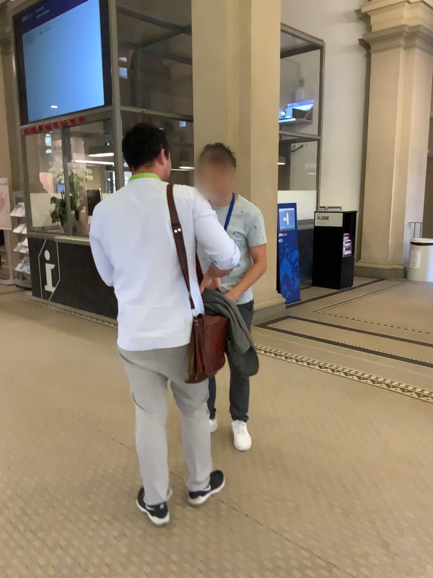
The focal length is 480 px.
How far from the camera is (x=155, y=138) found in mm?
2041

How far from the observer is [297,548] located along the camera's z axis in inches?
81.3

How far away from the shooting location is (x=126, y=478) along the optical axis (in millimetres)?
2586

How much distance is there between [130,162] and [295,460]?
189 cm

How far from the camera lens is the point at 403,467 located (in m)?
2.69

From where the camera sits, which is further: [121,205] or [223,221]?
[223,221]

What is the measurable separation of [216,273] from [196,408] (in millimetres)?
651

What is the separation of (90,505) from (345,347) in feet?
9.99

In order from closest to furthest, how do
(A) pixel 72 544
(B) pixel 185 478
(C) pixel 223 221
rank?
(A) pixel 72 544 → (B) pixel 185 478 → (C) pixel 223 221

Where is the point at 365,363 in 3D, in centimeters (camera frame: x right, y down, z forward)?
(133, 68, 428)

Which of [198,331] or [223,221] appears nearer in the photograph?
[198,331]

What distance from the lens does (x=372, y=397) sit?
3.61 metres

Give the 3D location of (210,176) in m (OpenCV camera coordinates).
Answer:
(-0.04, -0.59, 2.54)

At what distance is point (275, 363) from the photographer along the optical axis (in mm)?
4363

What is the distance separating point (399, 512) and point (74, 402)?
2336mm

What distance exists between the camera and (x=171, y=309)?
200 cm

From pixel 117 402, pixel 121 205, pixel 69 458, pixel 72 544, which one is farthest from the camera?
pixel 117 402

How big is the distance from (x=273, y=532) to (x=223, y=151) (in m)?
1.89

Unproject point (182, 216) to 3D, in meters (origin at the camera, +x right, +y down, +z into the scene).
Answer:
(-0.14, -0.29, 1.93)

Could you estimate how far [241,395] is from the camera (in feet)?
8.40

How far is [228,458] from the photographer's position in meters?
2.79

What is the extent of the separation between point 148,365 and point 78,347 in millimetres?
2943
